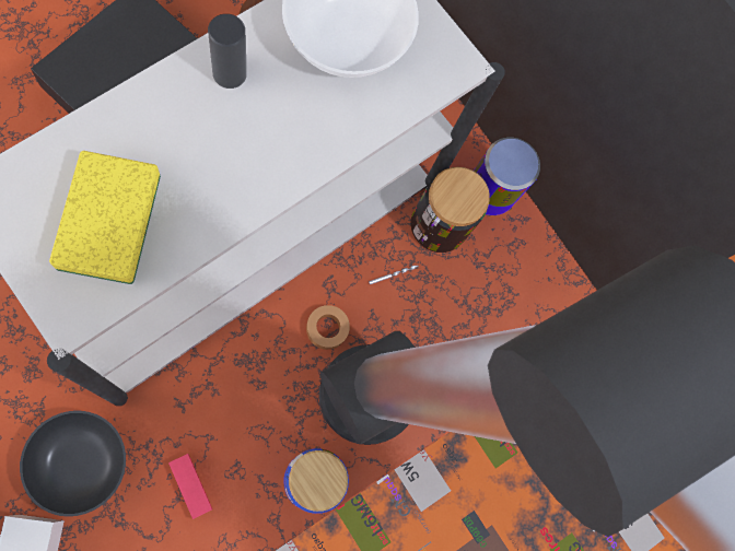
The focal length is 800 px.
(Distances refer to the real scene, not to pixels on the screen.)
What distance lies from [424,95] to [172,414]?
51.5 cm

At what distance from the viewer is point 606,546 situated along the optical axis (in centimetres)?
183.1

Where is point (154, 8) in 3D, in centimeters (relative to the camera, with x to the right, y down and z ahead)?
(-29.5, -37.1, 109.7)

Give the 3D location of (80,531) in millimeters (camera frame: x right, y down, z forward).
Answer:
(-351, 313, 962)

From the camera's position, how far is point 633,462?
327mm

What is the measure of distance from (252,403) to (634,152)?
0.62 metres

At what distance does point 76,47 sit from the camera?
1066 mm

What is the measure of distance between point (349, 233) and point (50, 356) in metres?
0.49

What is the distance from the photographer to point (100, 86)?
105.6 cm

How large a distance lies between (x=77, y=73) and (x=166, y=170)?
39.6 centimetres

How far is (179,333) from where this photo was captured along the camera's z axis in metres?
1.03

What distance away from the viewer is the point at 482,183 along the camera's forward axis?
39.87 inches

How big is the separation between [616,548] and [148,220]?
58.97 inches

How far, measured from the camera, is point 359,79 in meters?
0.81

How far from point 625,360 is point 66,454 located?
824 millimetres

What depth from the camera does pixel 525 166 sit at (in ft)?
3.43

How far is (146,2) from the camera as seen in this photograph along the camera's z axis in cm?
109.7

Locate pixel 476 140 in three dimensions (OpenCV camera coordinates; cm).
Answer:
(15.8, -19.7, 116.7)
